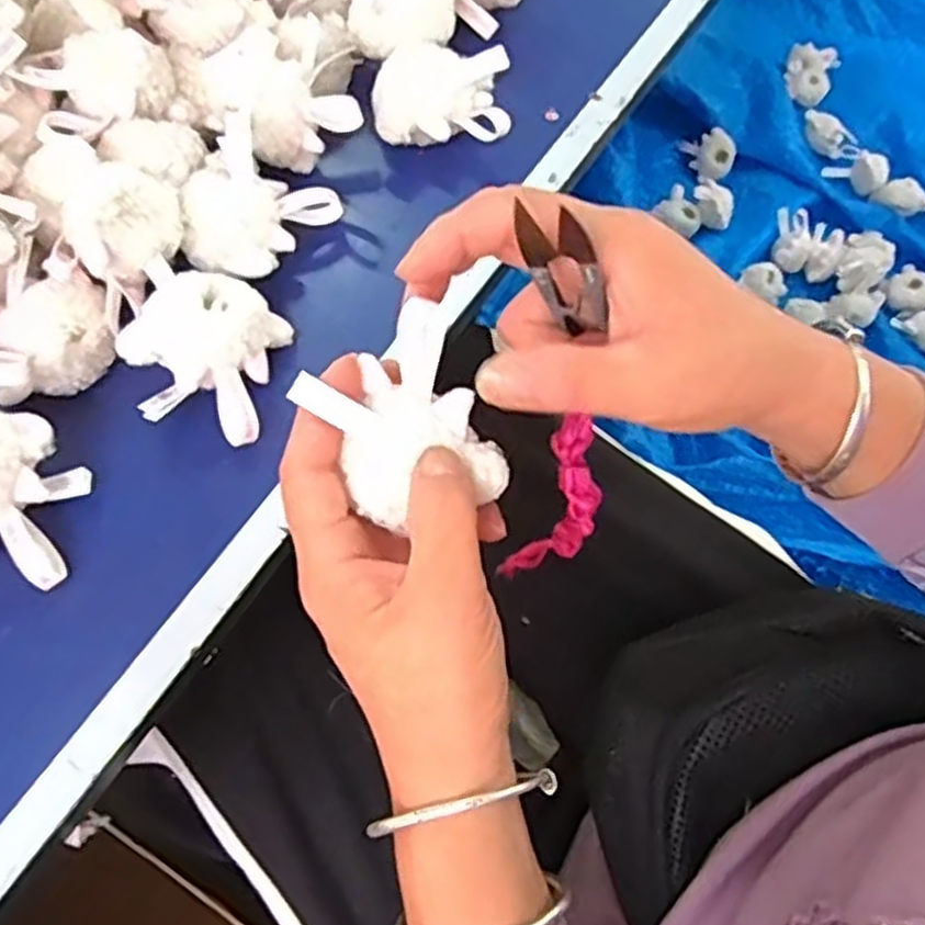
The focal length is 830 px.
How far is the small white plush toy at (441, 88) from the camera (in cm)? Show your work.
Opposite edges: (372, 116), (509, 116)
Actual span ≈ 7.5 cm
Span in pixels = 509 - 372 = 137 px
Depth = focal length × actual span / span in pixels = 830 × 7.5 / 137 = 45.4 cm
